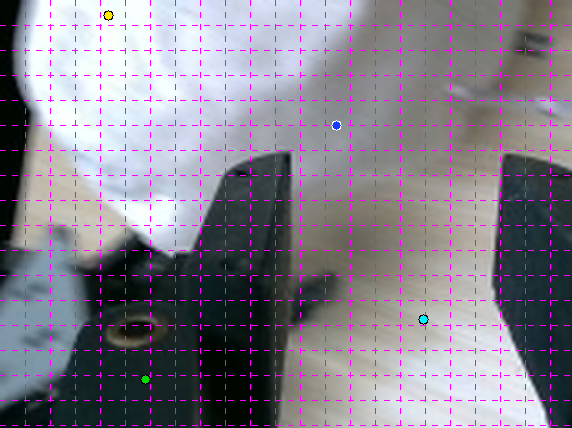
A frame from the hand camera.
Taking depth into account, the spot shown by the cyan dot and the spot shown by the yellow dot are twenty-two centimetres apart.
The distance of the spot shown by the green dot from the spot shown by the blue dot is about twenty centimetres.
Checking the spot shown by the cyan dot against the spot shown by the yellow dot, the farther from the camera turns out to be the spot shown by the cyan dot.
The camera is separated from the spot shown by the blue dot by twenty-six centimetres.
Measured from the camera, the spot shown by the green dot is seven centimetres away.
